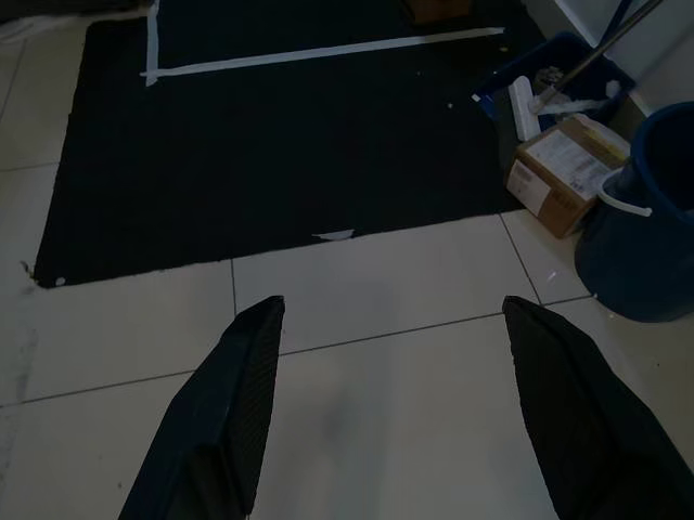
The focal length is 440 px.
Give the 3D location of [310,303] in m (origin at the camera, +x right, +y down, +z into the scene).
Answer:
(-0.070, 0.085, 0.827)

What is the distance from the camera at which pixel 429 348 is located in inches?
30.79

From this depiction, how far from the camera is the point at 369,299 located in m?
0.83

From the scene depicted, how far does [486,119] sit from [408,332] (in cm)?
57.7

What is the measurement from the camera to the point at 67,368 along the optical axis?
0.78 metres

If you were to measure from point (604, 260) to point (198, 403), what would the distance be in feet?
2.78

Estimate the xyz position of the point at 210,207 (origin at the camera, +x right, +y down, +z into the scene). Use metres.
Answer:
(-0.293, -0.108, 0.944)

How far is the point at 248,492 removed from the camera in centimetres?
7.6

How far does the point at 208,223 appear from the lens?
3.029 ft

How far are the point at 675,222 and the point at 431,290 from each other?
1.272 feet

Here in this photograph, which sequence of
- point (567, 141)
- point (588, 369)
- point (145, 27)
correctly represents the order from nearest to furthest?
point (588, 369) → point (567, 141) → point (145, 27)

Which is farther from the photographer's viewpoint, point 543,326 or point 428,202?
point 428,202

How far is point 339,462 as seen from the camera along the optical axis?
2.251ft

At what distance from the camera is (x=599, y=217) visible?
782 mm

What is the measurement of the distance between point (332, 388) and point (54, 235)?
0.67 m

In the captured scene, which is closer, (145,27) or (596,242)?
(596,242)

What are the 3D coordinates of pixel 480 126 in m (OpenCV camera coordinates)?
(0.314, -0.313, 1.046)

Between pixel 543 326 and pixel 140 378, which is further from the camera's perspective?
pixel 140 378

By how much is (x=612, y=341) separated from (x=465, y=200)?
0.38m

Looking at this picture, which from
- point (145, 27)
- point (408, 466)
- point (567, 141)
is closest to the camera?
point (408, 466)

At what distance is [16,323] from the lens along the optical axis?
2.700 ft

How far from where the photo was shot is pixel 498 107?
3.440 ft

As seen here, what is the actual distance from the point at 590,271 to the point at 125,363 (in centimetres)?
85.6
